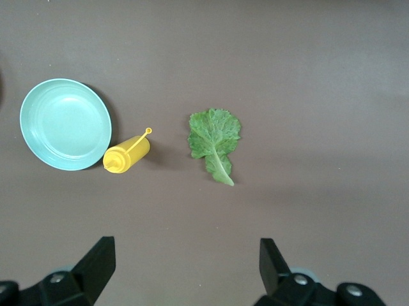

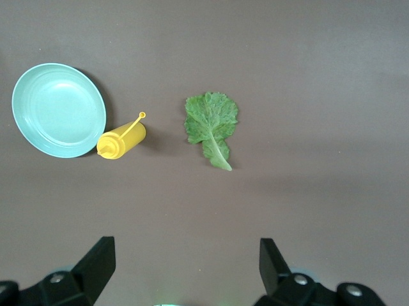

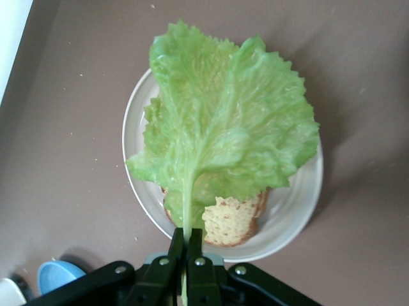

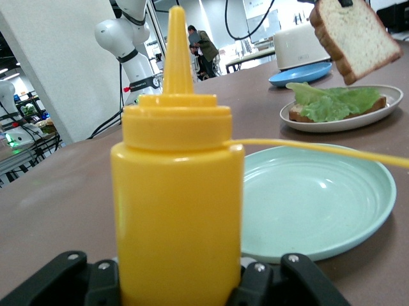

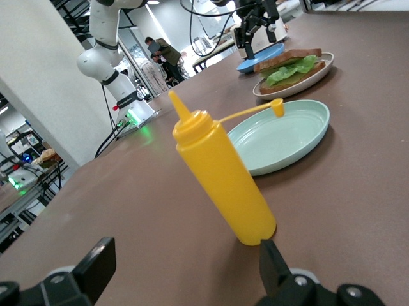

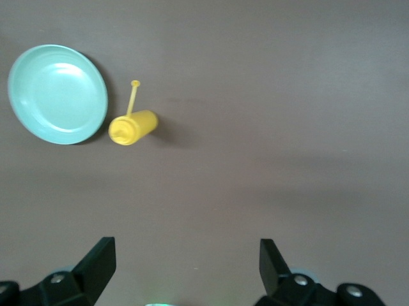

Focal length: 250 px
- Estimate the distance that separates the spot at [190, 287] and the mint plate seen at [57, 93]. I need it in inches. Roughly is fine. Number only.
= 22
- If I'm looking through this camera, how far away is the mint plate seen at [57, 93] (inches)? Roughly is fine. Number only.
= 20
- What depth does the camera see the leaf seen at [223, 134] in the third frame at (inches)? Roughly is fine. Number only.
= 6
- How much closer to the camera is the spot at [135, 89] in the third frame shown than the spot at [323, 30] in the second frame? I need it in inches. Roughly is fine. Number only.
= 10
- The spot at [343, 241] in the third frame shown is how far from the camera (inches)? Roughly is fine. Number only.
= 8
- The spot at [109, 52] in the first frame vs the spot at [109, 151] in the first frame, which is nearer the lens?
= spot at [109, 151] in the first frame
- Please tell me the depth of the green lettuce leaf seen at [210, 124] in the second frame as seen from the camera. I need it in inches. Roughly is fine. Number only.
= 20
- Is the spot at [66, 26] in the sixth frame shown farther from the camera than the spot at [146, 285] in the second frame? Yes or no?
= No
